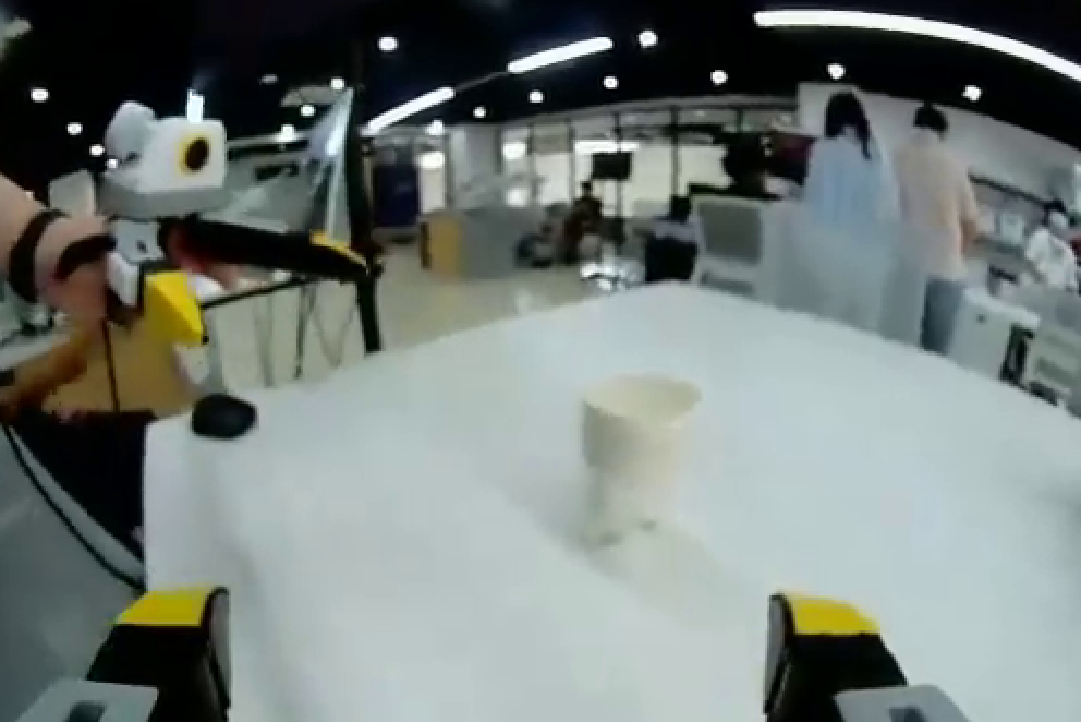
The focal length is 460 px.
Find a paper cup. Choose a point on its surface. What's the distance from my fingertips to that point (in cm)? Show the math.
Where the fingertips would meet: at (533, 582), depth ≈ 12.8 cm
Paper cup: at (648, 439), depth ≈ 24.1 cm
Ahead = object depth − fingertip depth = 24.1 − 12.8 = 11.3 cm
Right of the fingertips ≈ 7.2 cm
Down from the fingertips ≈ -3.1 cm
Straight-line distance = √(ahead² + right² + down²) = √(11.3² + 7.2² + (-3.1)²) = 13.8 cm
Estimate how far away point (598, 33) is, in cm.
351.8
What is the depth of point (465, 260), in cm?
522.3
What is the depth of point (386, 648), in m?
0.227
